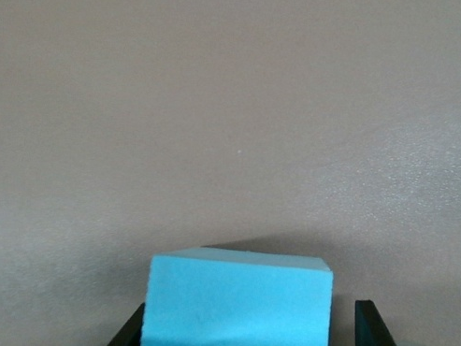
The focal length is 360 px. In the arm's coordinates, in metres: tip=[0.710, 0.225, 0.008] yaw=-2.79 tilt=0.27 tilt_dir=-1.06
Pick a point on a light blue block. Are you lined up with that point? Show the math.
Light blue block: pixel (237, 321)
Where the gripper would land: (258, 309)
Error right in the picture ≈ -0.001 m
Error up in the picture ≈ 0.007 m, after correcting for the viewing angle (in raw pixels, the point is below the landing spot)
Picture right, in the arm's axes = (cos(yaw), sin(yaw)) = (cos(-2.79), sin(-2.79)) = (-0.939, -0.344)
Picture up, in the arm's axes = (-sin(yaw), cos(yaw)) = (0.344, -0.939)
Move = error right * picture right + error up * picture up = -0.001 * (-0.939, -0.344) + 0.007 * (0.344, -0.939) = (0.003, -0.006) m
New position = tip + move = (0.710, 0.225) + (0.003, -0.006) = (0.713, 0.219) m
Distance to move = sqrt(0.003^2 + (-0.006)^2) = 0.007 m
Lined up (within 0.02 m)? 0.007 < 0.02, so yes
